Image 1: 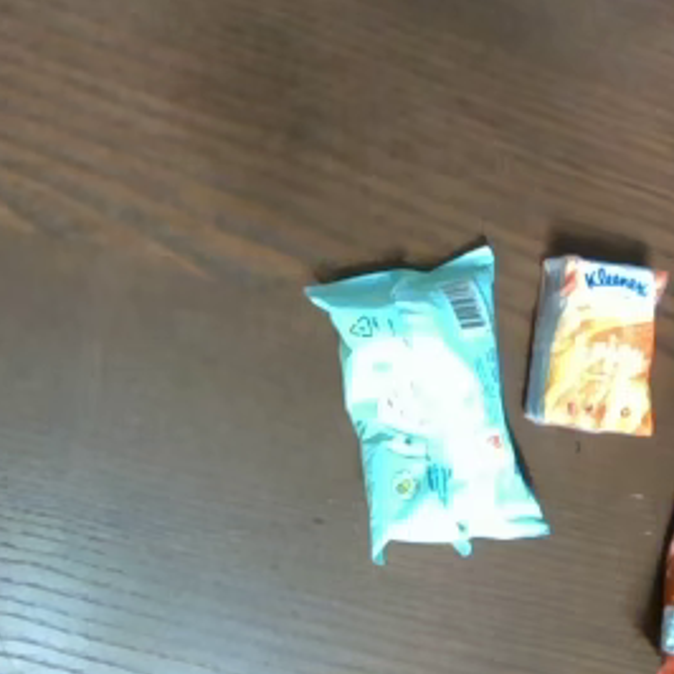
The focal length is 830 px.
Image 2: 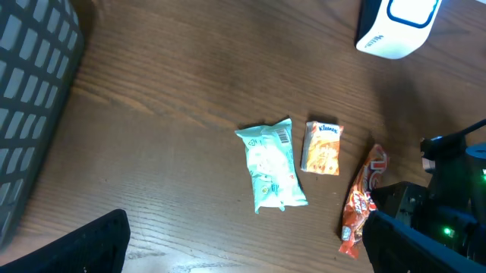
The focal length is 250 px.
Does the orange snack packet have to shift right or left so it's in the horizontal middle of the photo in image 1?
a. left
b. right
a.
